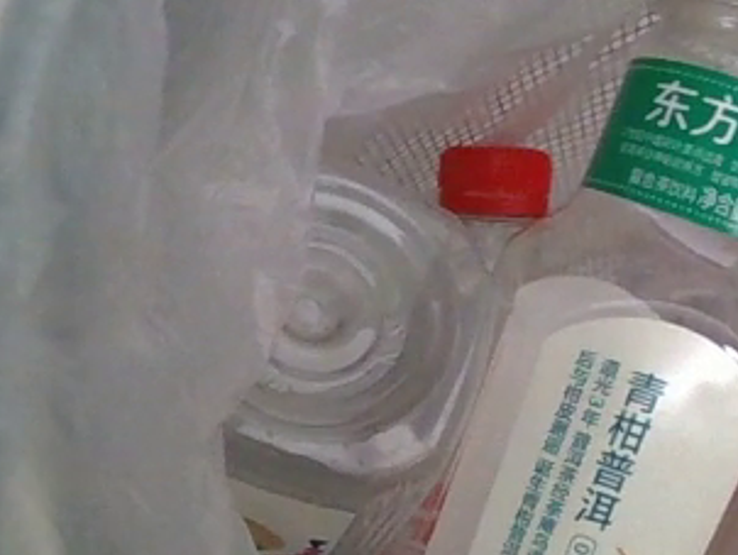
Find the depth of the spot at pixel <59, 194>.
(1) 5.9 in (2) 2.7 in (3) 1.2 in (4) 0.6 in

(2) 2.7 in

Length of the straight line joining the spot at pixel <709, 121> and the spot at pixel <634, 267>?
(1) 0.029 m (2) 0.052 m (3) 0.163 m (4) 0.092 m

(1) 0.029 m

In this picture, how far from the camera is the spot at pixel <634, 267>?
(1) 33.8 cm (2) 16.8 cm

(2) 16.8 cm

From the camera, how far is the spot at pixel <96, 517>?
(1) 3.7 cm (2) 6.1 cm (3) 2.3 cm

(2) 6.1 cm

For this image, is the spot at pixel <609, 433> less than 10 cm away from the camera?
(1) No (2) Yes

(1) No

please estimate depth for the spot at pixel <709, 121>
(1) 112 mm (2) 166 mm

(2) 166 mm

